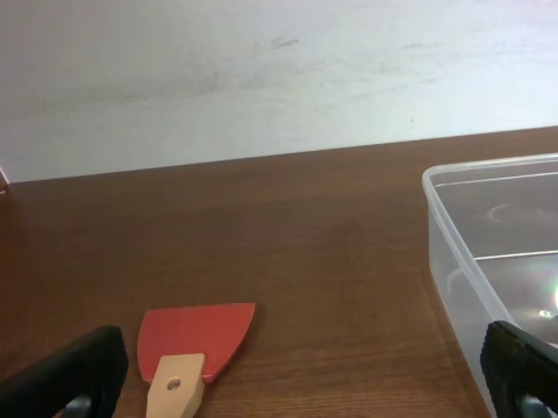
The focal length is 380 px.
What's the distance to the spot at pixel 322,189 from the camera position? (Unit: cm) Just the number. 50.7
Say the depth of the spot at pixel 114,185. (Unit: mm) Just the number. 619
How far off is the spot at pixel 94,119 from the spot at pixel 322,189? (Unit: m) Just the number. 0.383
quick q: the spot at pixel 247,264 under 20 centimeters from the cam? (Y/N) N
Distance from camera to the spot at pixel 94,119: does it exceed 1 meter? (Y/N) N
